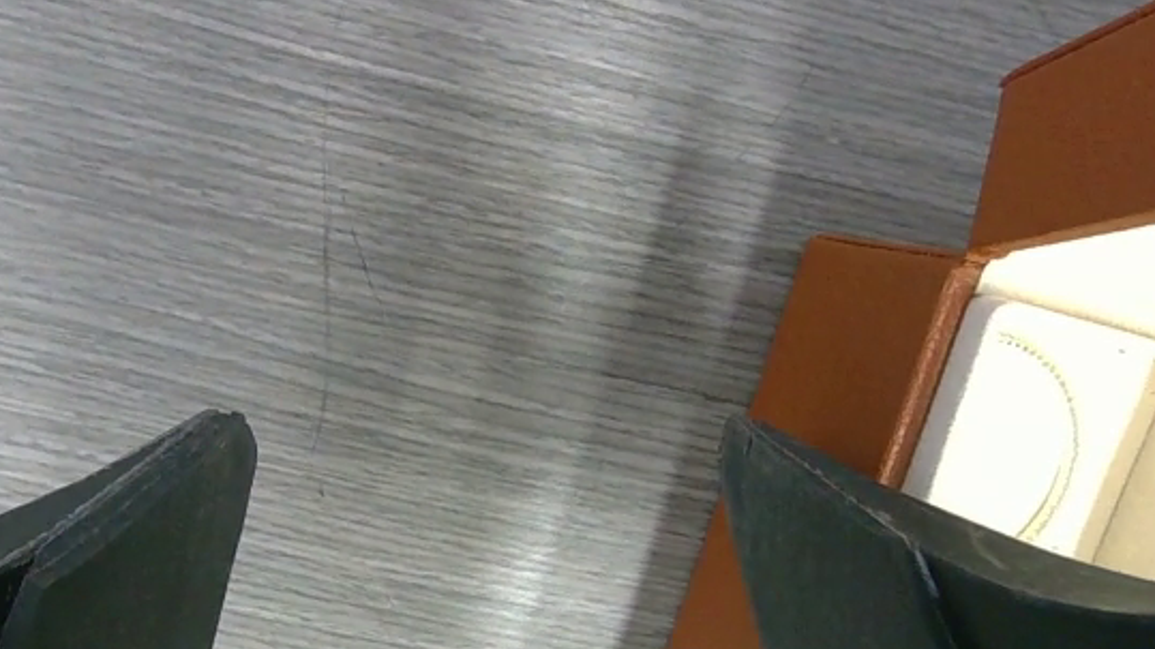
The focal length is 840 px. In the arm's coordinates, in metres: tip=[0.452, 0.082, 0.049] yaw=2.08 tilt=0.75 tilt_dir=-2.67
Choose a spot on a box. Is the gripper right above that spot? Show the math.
Box: at (1089, 142)
Where the gripper would land: (480, 393)
Offset right in the picture ~ 0.073 m
Offset up in the picture ~ 0.047 m
Picture right, in the arm's axes = (cos(yaw), sin(yaw)) = (cos(2.08), sin(2.08)) = (-0.487, 0.873)
Picture up, in the arm's axes = (-sin(yaw), cos(yaw)) = (-0.873, -0.487)
Move = offset right * picture right + offset up * picture up = 0.073 * (-0.487, 0.873) + 0.047 * (-0.873, -0.487) = (-0.077, 0.041) m
Target = tip + move = (0.452, 0.082) + (-0.077, 0.041) = (0.375, 0.123) m
Length of the move = sqrt((-0.077)**2 + 0.041**2) = 0.087 m
Lined up (within 0.02 m)? 0.087 >= 0.02, so no
